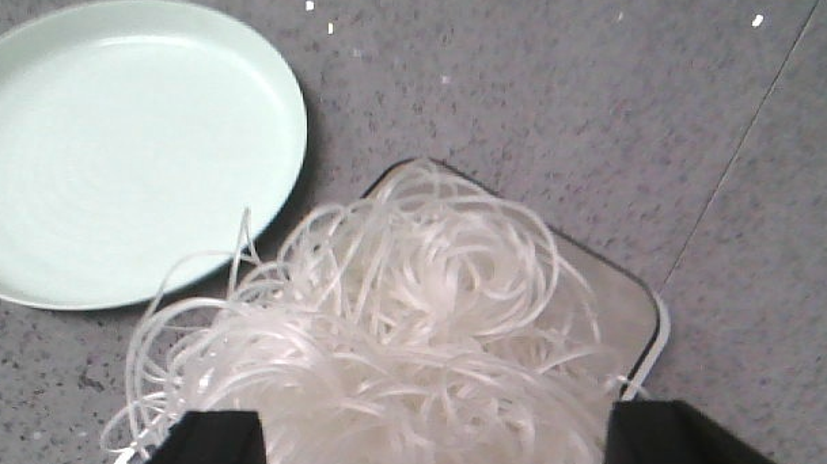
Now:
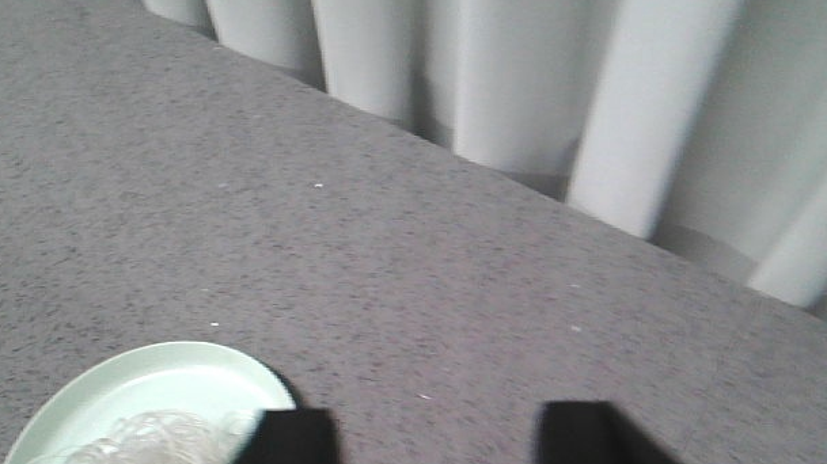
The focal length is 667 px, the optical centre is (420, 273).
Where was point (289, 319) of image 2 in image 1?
out of view
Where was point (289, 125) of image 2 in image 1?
out of view
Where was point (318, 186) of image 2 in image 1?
out of view
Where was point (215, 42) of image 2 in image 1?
out of view
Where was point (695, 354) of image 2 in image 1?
[754, 43]
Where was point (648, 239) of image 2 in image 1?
out of view
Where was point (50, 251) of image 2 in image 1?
out of view
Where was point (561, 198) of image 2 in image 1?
out of view
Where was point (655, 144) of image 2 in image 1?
out of view
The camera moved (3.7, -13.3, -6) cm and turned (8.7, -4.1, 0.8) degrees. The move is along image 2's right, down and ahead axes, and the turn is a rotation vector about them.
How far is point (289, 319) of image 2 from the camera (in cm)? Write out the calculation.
Same point in image 1: out of view, so can't triangulate
Depth by eye ≈ 48.1 cm
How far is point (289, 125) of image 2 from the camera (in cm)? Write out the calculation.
Same point in image 1: out of view, so can't triangulate
Depth by eye ≈ 59.4 cm
